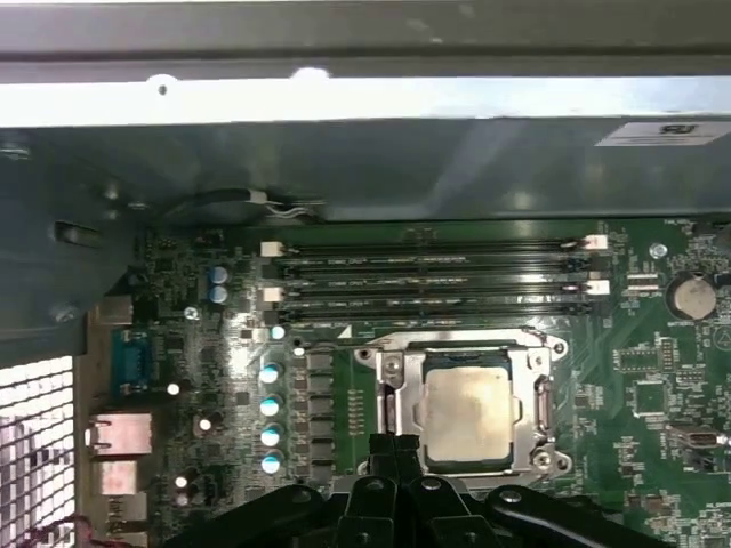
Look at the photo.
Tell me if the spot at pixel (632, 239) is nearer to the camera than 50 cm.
Yes
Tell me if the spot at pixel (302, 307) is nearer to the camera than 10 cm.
No
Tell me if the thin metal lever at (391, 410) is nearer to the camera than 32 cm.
Yes
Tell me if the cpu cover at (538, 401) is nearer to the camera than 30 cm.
Yes
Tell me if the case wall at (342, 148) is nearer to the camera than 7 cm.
No
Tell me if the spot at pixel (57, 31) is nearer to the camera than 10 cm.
Yes
